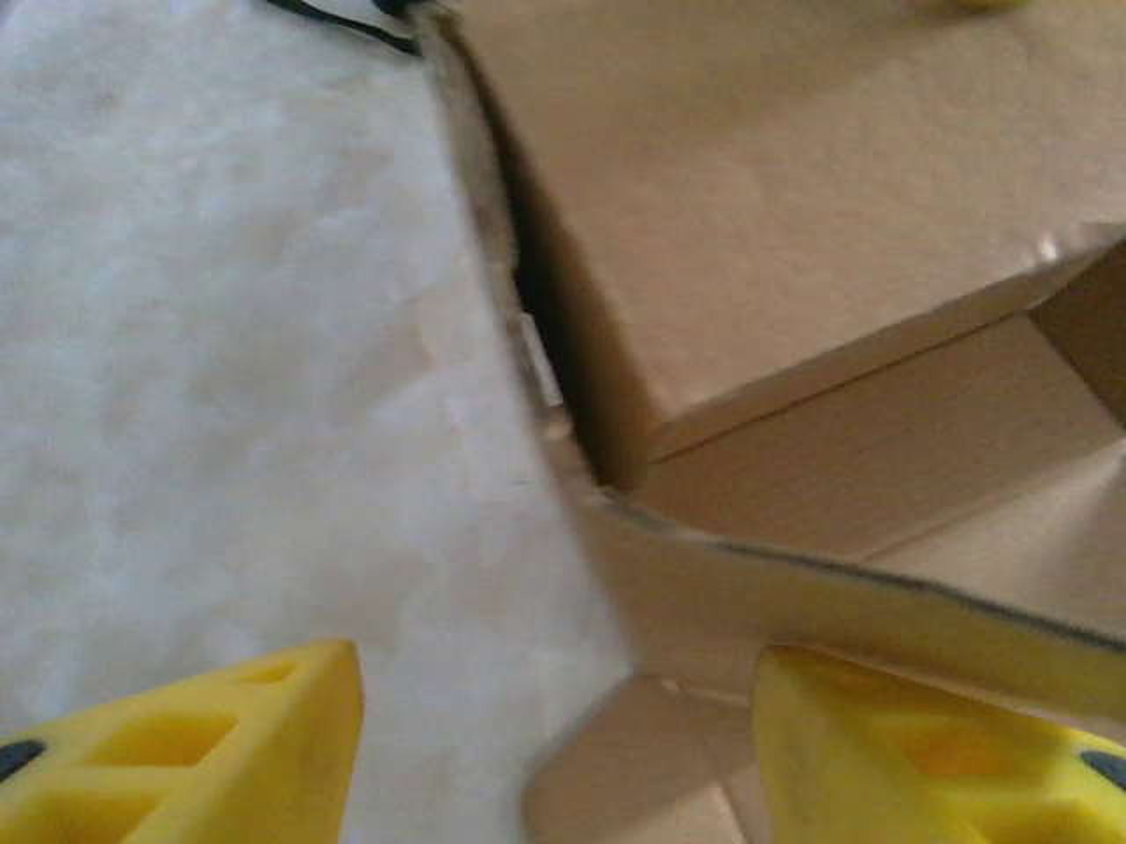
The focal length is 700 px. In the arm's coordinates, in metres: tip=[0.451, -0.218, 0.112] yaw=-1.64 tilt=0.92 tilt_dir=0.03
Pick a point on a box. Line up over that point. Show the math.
Box: at (831, 456)
Where the gripper would land: (604, 723)
Gap right in the image ≈ 0.067 m
Gap up in the image ≈ 0.071 m
Image right, in the arm's axes = (cos(yaw), sin(yaw)) = (cos(-1.64), sin(-1.64)) = (-0.069, -0.998)
Image up, in the arm's axes = (-sin(yaw), cos(yaw)) = (0.998, -0.069)
Move = gap right * image right + gap up * image up = 0.067 * (-0.069, -0.998) + 0.071 * (0.998, -0.069) = (0.066, -0.072) m
Target = tip + move = (0.451, -0.218) + (0.066, -0.072) = (0.517, -0.290) m
Length of the move = sqrt(0.066^2 + (-0.072)^2) = 0.098 m
Already lined up (within 0.02 m)? 0.098 >= 0.02, so no
